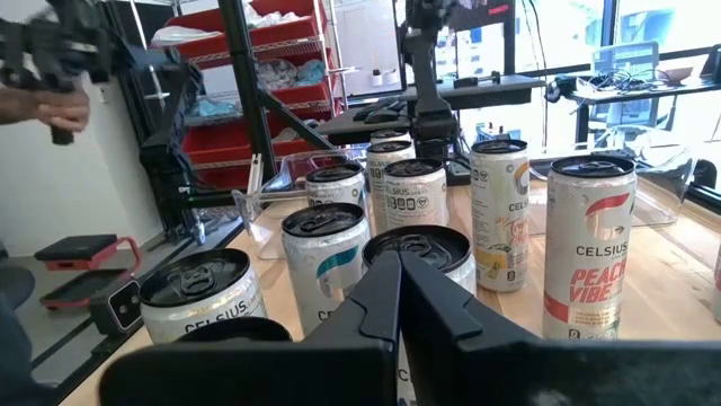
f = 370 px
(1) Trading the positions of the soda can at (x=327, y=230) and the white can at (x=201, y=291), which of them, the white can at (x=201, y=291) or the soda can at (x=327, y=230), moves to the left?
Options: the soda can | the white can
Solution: the soda can
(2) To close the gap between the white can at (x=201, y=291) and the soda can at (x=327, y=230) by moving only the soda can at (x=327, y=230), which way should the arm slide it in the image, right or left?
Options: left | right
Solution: left
